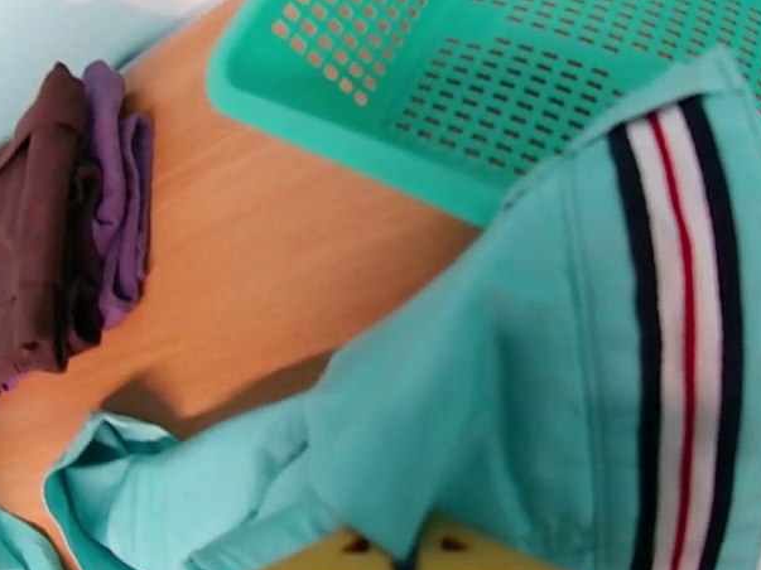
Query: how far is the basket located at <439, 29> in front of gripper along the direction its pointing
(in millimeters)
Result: 275 mm.
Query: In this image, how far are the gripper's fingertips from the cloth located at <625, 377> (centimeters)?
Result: 5.0 cm.
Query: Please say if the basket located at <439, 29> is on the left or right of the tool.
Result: Right.
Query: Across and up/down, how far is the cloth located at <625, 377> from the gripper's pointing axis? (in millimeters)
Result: Right 41 mm, then up 22 mm.
